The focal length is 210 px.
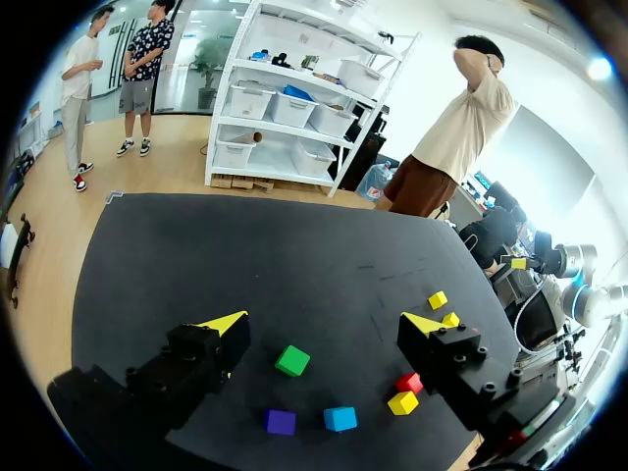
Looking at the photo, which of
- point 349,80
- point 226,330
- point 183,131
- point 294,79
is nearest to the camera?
point 226,330

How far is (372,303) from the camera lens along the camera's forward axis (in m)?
0.36

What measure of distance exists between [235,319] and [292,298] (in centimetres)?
22.1

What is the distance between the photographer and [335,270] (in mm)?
379

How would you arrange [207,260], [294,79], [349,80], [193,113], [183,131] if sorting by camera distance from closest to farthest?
1. [207,260]
2. [349,80]
3. [294,79]
4. [183,131]
5. [193,113]

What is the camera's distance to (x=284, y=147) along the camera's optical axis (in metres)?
1.83

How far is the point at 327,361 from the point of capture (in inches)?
10.08

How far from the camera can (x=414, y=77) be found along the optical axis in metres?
1.75

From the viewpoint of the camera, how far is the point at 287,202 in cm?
45.3

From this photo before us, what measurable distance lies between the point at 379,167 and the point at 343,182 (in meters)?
0.43

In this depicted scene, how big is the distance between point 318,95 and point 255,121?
2.473 ft

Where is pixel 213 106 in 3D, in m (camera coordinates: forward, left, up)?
(2.309, 1.657, 2.010)

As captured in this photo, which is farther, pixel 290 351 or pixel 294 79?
pixel 294 79

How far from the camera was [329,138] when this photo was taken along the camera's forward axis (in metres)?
1.47

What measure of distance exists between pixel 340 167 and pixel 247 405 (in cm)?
187.7

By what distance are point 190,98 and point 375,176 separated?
9.527 feet

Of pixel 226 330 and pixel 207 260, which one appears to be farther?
pixel 207 260

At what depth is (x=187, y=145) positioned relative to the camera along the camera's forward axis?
1.64 m

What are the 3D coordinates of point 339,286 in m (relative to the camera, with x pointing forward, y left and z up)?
(0.358, -0.027, -0.081)

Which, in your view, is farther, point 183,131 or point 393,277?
point 183,131

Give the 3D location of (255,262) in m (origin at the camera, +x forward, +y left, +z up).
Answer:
(0.320, 0.109, -0.037)

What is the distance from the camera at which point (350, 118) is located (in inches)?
54.55

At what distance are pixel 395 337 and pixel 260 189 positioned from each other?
5.171 ft
